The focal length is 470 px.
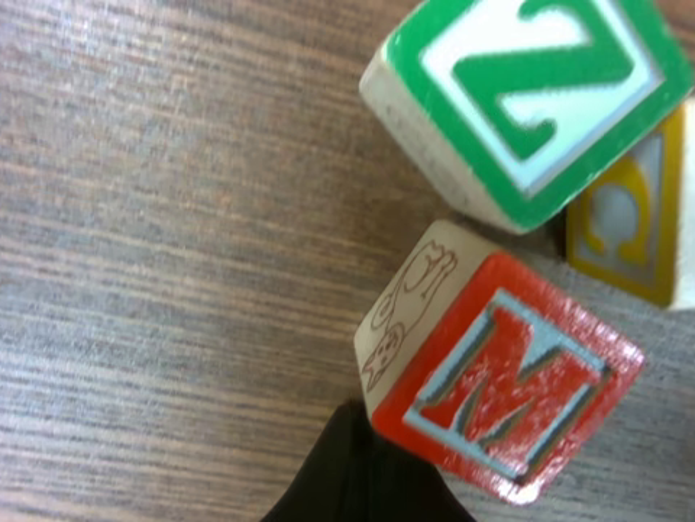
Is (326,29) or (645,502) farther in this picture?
(645,502)

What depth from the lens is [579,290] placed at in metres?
0.094

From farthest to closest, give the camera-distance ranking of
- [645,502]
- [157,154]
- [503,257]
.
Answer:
[645,502]
[157,154]
[503,257]

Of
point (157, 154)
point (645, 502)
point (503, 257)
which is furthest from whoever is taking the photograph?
point (645, 502)

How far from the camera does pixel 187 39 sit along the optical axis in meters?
0.081

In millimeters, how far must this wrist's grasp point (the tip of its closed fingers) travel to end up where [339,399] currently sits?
8

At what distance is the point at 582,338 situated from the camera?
0.064 meters

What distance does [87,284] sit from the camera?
89 millimetres

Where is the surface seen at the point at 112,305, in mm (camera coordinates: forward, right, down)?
(90, -44, 8)

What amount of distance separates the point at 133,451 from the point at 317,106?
77mm

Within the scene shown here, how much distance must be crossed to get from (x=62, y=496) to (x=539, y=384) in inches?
3.77

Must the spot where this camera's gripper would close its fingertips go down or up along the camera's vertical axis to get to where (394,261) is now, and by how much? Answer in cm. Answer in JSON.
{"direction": "up", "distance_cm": 3.4}

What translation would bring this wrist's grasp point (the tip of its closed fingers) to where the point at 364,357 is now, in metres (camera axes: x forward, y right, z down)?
(-0.012, -0.001, -0.017)

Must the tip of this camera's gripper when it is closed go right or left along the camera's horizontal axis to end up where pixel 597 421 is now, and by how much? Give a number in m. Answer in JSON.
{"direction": "right", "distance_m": 0.032}

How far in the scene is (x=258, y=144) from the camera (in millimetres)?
85

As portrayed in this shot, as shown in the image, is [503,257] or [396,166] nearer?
[503,257]

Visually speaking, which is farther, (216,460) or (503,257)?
(216,460)

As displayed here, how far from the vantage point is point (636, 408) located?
10.1 centimetres

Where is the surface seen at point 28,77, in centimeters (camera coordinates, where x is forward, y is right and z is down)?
(8.1, -5.3, -3.1)

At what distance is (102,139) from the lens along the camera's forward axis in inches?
3.28

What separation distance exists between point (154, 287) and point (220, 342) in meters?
0.016

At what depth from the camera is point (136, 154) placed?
84 millimetres

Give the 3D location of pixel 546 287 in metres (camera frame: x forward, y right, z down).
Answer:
(0.063, 0.028, 0.004)

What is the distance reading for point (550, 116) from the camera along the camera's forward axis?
0.186 feet

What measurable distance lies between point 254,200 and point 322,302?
23 millimetres

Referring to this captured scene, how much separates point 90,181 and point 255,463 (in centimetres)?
6.3
